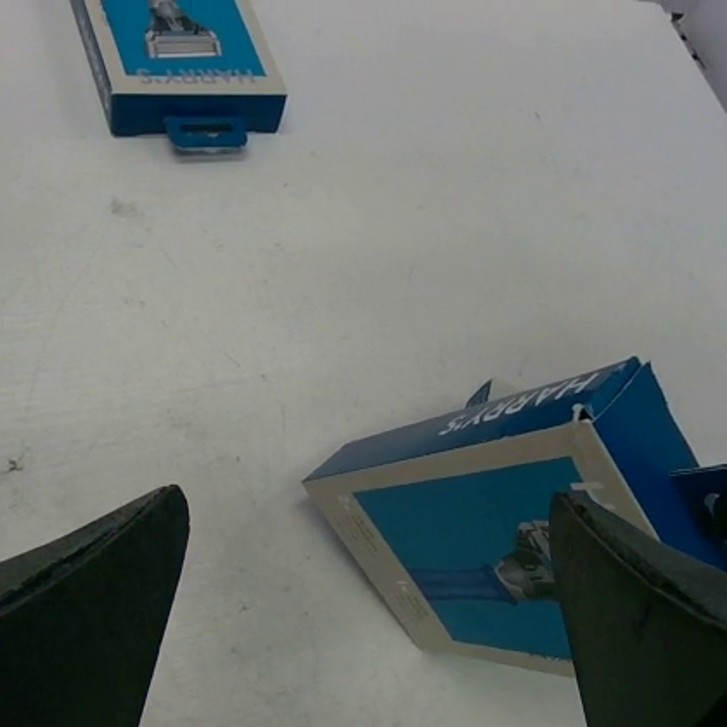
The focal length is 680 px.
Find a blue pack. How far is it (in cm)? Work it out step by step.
Position in the image: (182, 68)
Opposite edges: (94, 75), (279, 75)
Apparent size = 279 - 94 = 185 px
Physical size ≈ 11.5 cm
Distance from the camera = focal length × physical size / apparent size = 680 × 11.5 / 185 = 42.3 cm
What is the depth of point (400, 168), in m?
0.503
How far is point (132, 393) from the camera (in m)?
0.365
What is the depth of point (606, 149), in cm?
60.3
